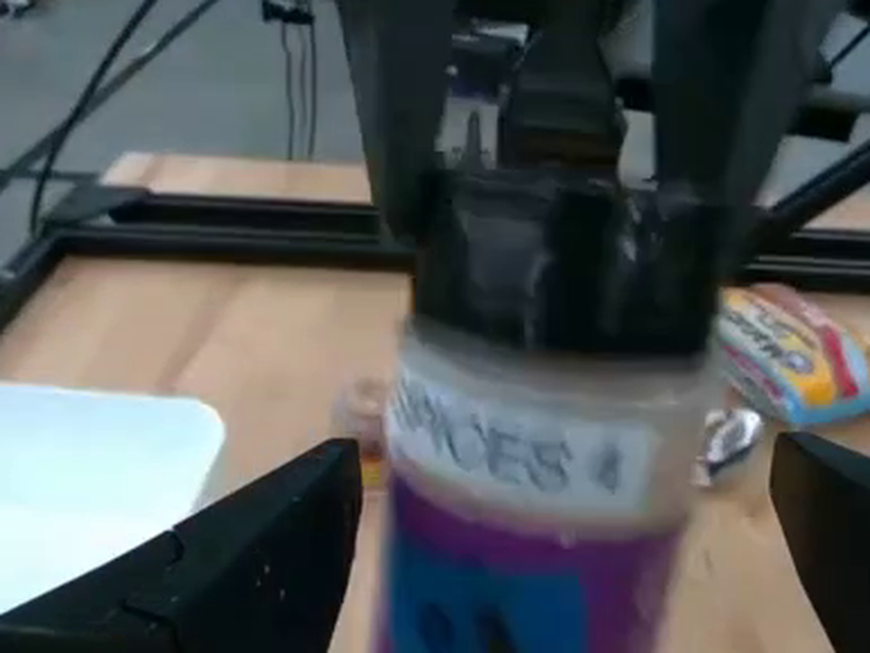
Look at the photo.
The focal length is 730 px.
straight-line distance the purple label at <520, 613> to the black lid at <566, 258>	2 inches
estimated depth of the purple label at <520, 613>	4 inches
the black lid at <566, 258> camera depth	3 inches
